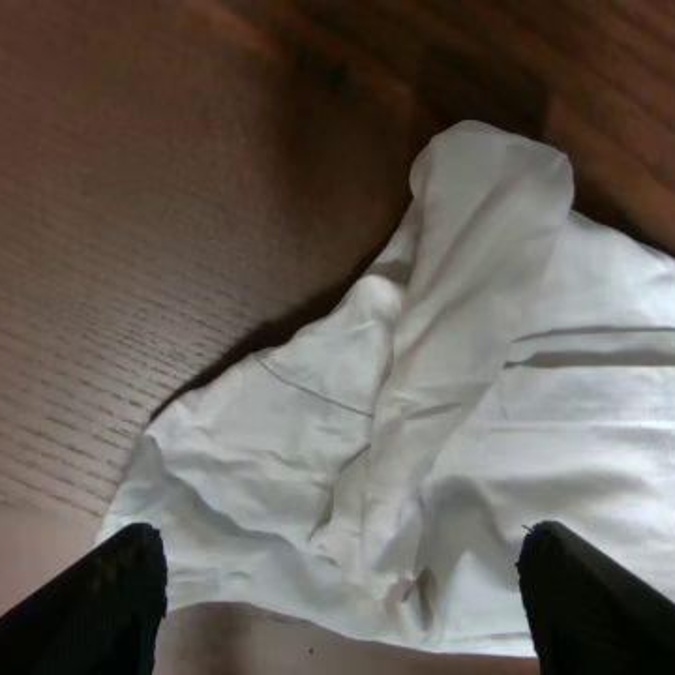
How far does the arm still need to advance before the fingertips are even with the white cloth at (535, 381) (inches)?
4.5
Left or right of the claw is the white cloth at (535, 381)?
right
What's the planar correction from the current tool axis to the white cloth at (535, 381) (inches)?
right: 2.6, then down: 1.4
